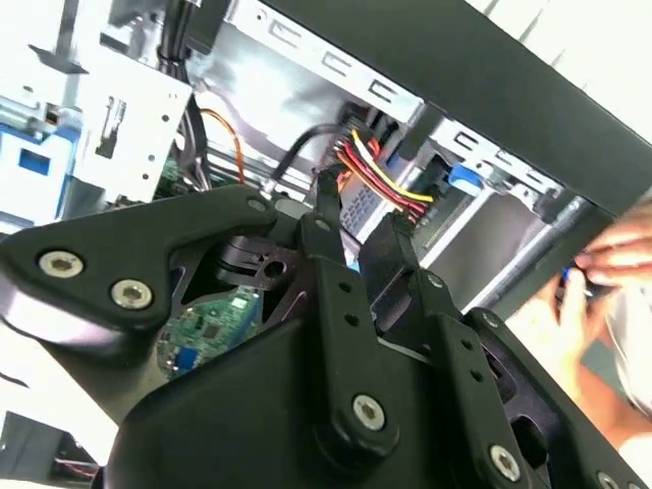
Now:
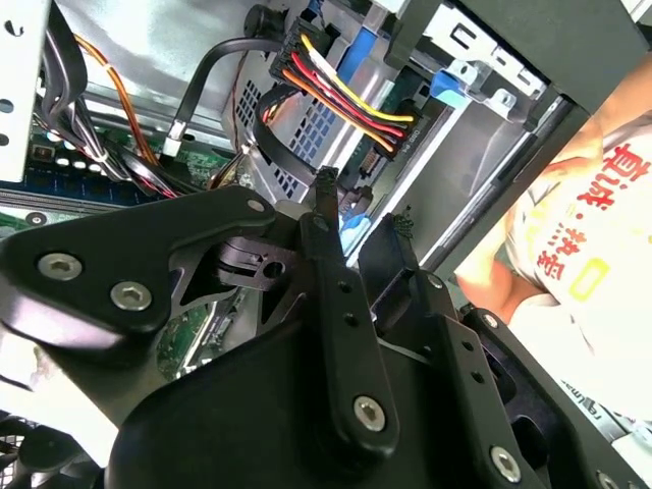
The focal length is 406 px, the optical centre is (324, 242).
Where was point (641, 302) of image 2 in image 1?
out of view
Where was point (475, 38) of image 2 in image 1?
[477, 143]
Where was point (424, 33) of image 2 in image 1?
[430, 136]
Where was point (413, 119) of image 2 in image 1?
[432, 200]
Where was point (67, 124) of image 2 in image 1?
[193, 172]
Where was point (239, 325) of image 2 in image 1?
hidden
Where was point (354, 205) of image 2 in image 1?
hidden
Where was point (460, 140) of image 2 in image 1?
[504, 226]
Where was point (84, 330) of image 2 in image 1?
on the gripper
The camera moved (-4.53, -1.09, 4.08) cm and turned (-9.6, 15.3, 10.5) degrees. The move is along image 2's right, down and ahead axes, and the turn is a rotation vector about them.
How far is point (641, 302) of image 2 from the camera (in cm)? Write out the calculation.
In image 1: out of view, so can't triangulate
Estimated depth ≈ 55.1 cm
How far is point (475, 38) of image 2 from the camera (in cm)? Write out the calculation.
In image 1: (477, 143)
Lens distortion: small
Without the rotation = (477, 143) rotated by (9.6, -15.3, -10.5) degrees = (341, 58)
Shift in x = 341 - 475 = -134 px
Pixels from centre = 341 - 324 = 17 px
Depth = (focal length × move right - pixels from centre × move ahead) / shift = (406 × (-4.53) - 17 × 4.08) / (-134) = (-1839.18 - 69.36) / (-134) = -1908.54 / (-134) = 14.2 cm
